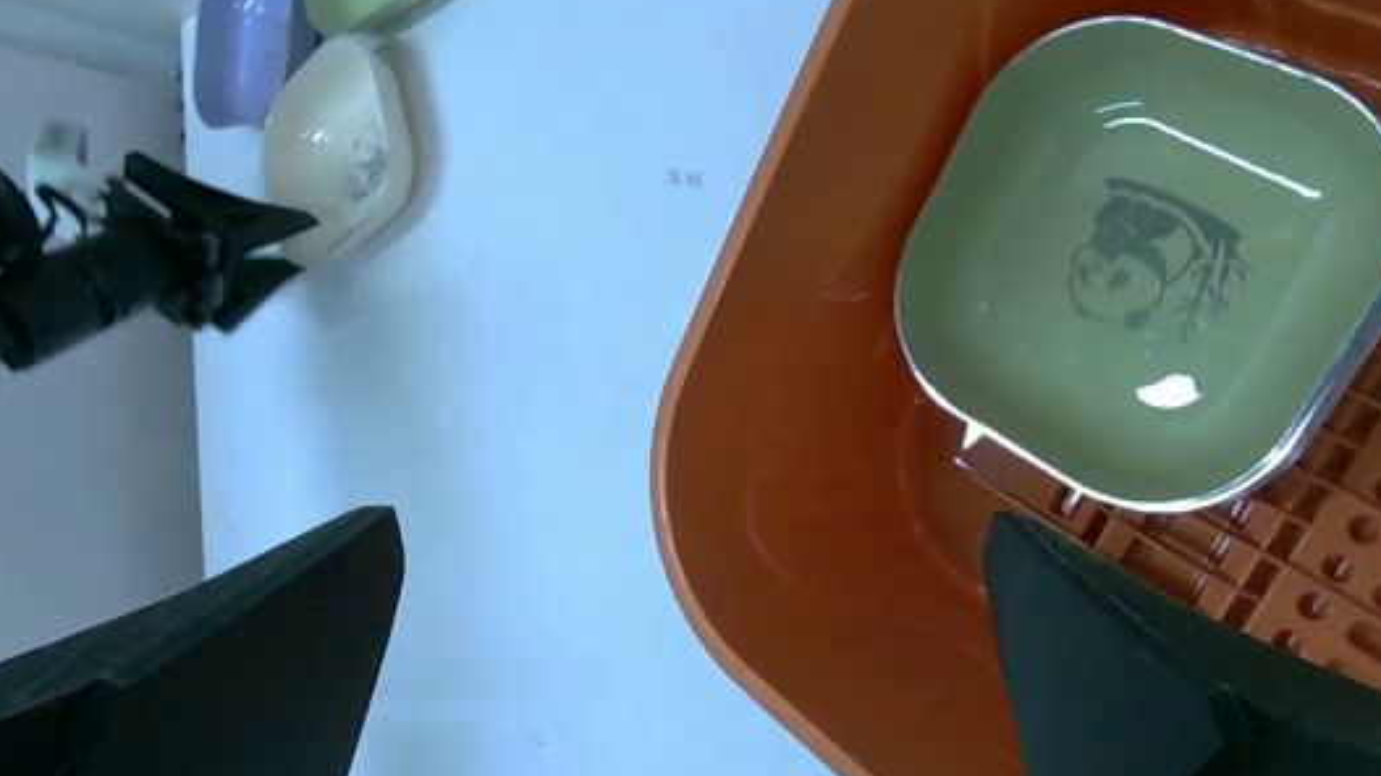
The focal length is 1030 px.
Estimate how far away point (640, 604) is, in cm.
56.3
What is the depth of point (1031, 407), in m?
0.368
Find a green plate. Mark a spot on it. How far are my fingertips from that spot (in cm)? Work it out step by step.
Where the fingertips would meet: pixel (687, 531), depth ≈ 14.9 cm
Green plate: pixel (1162, 255), depth ≈ 35.6 cm
Forward = object depth − fingertip depth = 35.6 − 14.9 = 20.7 cm
Right of the fingertips ≈ 15.7 cm
Down from the fingertips ≈ -6.9 cm
Distance = √(forward² + right² + down²) = √(20.7² + 15.7² + (-6.9)²) = 26.9 cm
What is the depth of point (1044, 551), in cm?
12.3
